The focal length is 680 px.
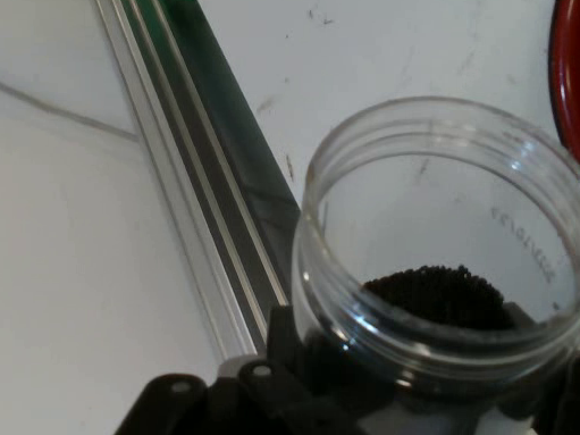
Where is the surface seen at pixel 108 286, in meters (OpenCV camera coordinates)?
(-0.159, 0.061, 0.596)

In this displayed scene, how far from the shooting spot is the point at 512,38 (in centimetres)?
32.0

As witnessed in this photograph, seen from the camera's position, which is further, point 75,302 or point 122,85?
point 122,85

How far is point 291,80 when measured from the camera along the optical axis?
46.2 cm

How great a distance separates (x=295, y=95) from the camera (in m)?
0.46

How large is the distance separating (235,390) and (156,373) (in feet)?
1.45

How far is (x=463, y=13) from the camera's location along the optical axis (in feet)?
1.12

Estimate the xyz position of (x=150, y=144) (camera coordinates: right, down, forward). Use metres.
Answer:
(-0.137, -0.072, 0.671)

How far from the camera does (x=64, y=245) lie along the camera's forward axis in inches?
23.76

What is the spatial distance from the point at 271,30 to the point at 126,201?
264 millimetres

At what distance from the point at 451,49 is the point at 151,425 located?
0.28 m

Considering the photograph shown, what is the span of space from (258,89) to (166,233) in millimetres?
221

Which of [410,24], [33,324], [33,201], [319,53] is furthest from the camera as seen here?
[33,201]

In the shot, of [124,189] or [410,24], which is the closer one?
[410,24]

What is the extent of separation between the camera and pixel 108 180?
673mm

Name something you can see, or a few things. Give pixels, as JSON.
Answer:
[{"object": "jar", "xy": [450, 253]}]

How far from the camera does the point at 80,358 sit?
0.54 m

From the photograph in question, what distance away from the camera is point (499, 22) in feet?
1.07
